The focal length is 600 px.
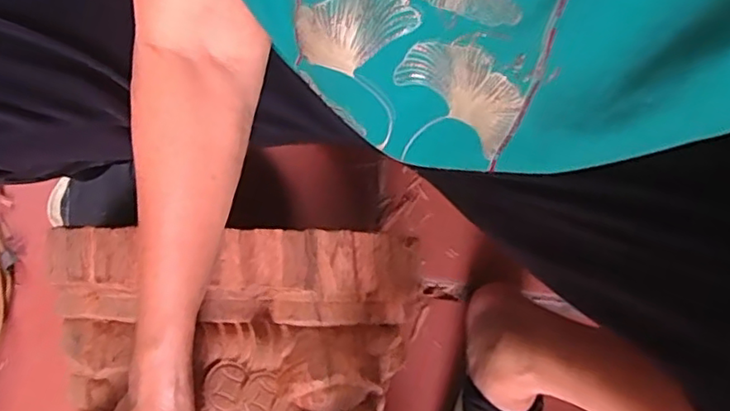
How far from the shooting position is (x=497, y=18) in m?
0.27

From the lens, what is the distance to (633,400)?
41.7 centimetres

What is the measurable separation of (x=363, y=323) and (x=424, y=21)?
0.783ft

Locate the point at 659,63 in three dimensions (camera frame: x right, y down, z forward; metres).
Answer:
(0.094, -0.048, 0.223)

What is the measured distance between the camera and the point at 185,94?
326 mm

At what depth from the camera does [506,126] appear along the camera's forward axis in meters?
0.31

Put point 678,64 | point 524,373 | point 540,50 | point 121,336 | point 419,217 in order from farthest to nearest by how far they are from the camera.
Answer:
1. point 419,217
2. point 524,373
3. point 121,336
4. point 540,50
5. point 678,64

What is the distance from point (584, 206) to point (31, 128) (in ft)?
1.19

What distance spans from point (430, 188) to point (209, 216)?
1.182ft

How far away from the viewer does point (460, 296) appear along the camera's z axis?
2.183ft

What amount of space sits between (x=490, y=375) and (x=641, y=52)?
0.41 meters

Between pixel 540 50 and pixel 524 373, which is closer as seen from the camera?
pixel 540 50

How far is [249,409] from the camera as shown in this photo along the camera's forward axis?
0.42 meters

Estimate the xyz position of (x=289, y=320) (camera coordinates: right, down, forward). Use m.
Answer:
(-0.055, 0.081, 0.428)

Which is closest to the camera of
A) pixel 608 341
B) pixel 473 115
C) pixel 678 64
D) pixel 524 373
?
pixel 678 64

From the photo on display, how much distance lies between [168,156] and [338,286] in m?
0.16

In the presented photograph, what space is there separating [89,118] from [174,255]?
0.10m

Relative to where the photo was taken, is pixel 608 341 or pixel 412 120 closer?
pixel 412 120

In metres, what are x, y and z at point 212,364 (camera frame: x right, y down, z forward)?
(-0.108, 0.111, 0.415)

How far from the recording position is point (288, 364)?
43.0cm

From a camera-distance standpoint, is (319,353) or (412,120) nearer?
(412,120)

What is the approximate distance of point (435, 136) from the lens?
34.8 cm

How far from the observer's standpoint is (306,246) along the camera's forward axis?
1.408 feet
